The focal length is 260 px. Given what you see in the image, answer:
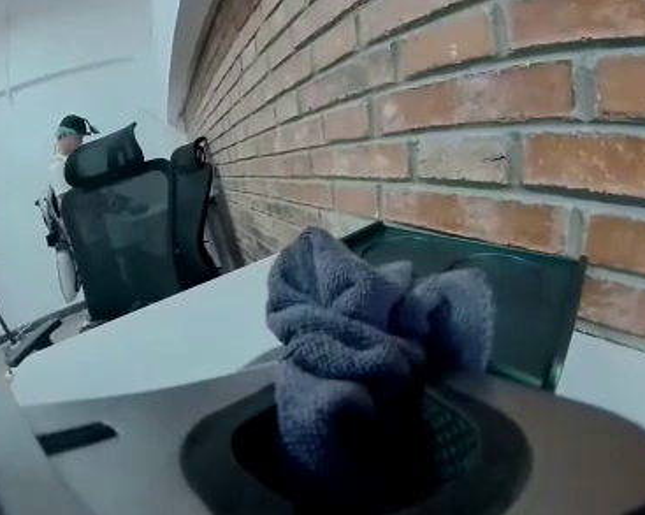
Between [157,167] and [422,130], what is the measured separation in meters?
0.858

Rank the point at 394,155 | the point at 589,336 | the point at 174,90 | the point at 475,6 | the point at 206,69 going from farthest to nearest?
the point at 174,90, the point at 206,69, the point at 394,155, the point at 589,336, the point at 475,6

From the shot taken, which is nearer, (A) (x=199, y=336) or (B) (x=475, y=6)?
(B) (x=475, y=6)

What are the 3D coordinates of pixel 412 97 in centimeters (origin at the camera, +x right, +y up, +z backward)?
(9.5, 17.5, -24.7)

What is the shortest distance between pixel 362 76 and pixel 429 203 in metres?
0.188

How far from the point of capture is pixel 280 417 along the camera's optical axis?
7.0cm

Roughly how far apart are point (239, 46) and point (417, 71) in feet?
2.048

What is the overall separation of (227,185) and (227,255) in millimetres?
718

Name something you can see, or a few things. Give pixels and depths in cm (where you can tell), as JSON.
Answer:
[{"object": "dark blue cloth", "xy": [366, 327], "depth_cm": 8.2}, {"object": "black box", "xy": [498, 292]}]

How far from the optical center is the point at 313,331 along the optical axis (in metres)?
0.084

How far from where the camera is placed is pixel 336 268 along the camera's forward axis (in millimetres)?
92

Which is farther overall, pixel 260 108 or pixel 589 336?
pixel 260 108

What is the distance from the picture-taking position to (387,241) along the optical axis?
303 millimetres

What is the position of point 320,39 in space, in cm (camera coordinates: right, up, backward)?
(-1.3, 33.0, -32.8)

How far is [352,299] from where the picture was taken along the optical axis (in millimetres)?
86

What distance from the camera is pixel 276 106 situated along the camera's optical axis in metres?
0.523

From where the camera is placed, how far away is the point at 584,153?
0.133 meters

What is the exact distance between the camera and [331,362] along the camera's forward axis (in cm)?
7.7
